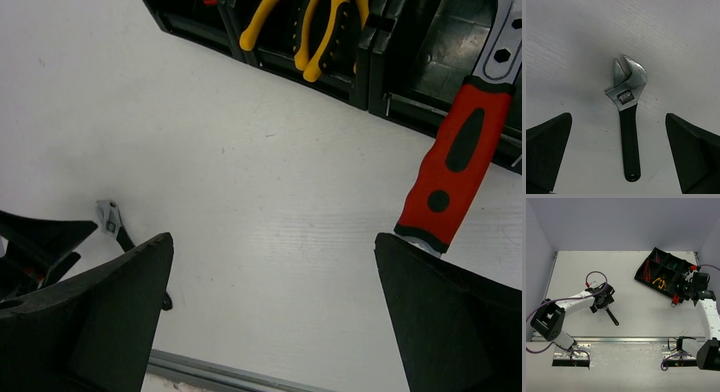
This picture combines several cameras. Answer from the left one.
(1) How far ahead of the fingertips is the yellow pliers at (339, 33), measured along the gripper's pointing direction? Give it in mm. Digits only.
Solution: 159
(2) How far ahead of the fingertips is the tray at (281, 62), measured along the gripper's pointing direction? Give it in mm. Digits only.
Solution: 178
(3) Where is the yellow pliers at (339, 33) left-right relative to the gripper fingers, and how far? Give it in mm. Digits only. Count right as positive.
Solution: +48
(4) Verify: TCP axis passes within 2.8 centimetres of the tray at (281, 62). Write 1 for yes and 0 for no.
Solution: 1
